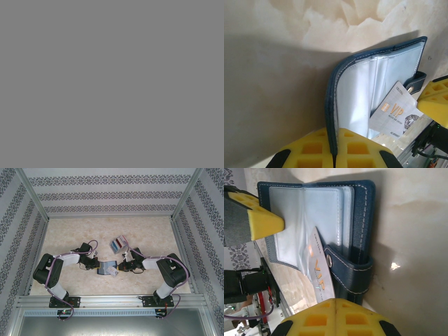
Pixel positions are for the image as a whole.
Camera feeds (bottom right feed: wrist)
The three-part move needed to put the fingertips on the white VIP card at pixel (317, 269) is 16 mm to the left, 7 mm up and 35 mm forward.
